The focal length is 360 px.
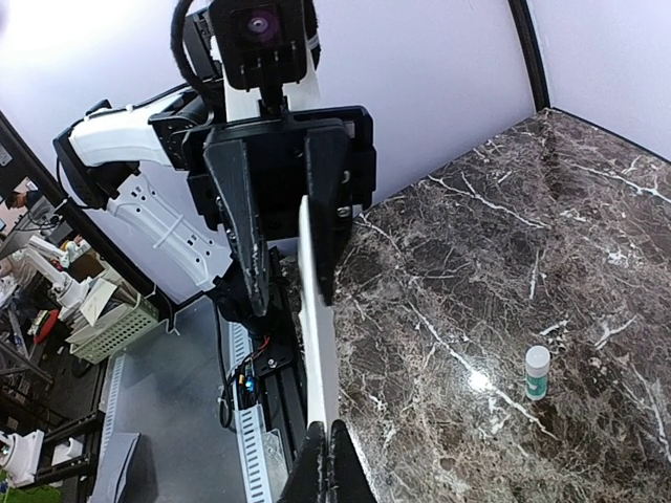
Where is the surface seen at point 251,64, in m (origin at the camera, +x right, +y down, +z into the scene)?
(-0.033, -0.084, 0.143)

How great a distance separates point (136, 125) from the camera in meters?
0.29

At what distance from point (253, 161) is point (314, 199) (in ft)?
0.16

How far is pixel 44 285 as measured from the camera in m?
2.57

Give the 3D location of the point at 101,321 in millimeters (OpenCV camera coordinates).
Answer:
(-524, 160, 717)

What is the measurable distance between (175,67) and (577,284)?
69.9 centimetres

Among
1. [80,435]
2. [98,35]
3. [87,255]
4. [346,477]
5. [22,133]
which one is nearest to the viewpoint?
[346,477]

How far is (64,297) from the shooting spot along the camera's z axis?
1.06 meters

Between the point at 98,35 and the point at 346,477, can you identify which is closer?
the point at 346,477

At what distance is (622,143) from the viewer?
1.608 ft

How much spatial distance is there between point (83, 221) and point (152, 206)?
297 millimetres

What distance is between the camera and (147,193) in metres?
0.45

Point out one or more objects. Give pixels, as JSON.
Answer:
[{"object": "envelope", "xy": [318, 356]}]

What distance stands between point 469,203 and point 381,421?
1.281ft

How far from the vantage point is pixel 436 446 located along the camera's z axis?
34.5cm

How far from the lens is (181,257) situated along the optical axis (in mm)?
471

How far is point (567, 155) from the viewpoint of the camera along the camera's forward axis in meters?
0.55

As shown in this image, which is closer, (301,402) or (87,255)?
(301,402)
